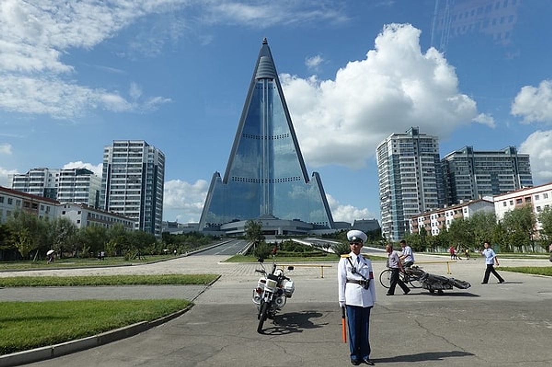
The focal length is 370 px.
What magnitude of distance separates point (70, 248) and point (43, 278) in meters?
38.1

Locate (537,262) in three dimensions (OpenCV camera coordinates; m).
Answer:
(19.01, 5.77, 27.23)

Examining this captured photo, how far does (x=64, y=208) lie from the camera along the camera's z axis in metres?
75.8

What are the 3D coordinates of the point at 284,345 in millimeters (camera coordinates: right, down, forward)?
(143, 2588, 5980)

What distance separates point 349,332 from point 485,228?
221 ft

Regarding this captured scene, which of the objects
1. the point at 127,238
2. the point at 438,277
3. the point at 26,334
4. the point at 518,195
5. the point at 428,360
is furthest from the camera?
the point at 518,195

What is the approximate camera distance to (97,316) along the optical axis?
7.80m

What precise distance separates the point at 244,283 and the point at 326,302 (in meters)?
5.97

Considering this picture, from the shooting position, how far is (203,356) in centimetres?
546

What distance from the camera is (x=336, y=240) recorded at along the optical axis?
75000mm

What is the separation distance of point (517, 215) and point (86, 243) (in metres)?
64.3

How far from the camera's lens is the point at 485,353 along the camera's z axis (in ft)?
17.5

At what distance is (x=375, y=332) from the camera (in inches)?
263

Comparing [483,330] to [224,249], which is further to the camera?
[224,249]

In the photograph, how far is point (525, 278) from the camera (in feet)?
50.8

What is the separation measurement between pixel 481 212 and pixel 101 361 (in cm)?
7471

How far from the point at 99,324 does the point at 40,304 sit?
382cm

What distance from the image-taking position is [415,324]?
7203mm

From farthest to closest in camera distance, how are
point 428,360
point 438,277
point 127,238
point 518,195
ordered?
point 518,195 → point 127,238 → point 438,277 → point 428,360

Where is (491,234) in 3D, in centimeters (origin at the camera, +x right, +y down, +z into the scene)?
(2946, 695, 5122)

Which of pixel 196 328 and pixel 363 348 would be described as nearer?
pixel 363 348

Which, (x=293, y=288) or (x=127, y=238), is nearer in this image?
(x=293, y=288)

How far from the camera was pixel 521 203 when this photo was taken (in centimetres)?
6956
